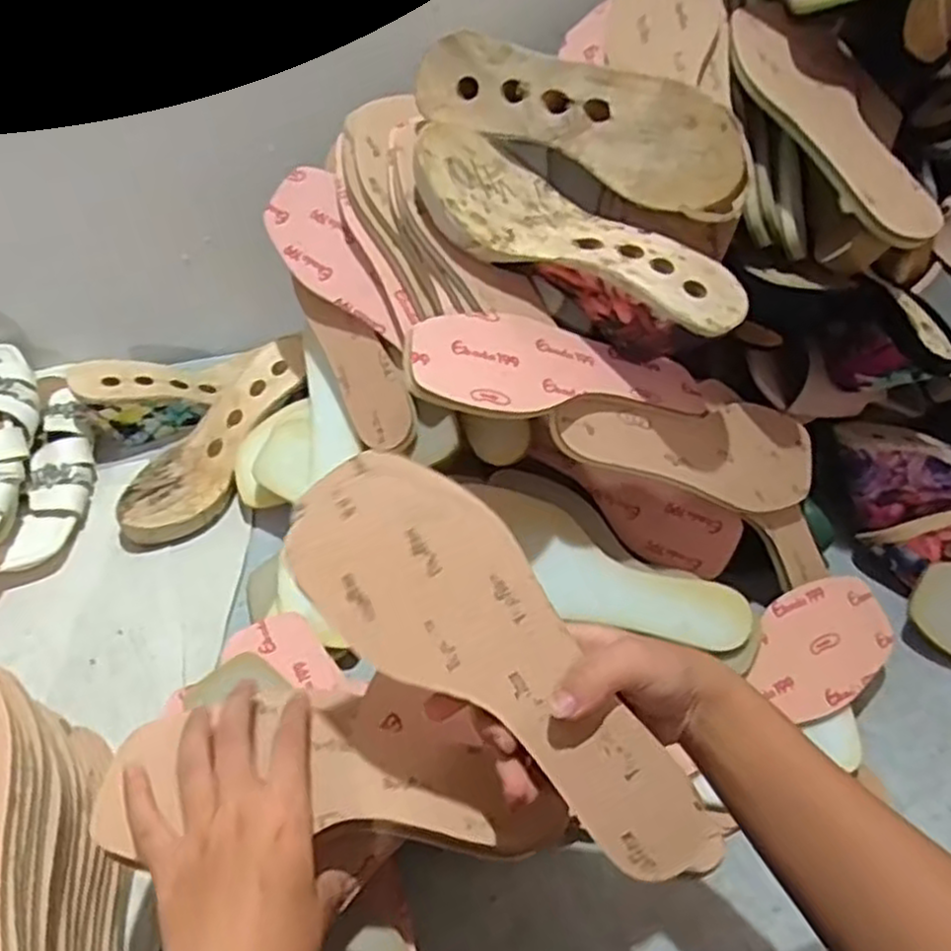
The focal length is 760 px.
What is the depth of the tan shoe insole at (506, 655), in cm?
36.9
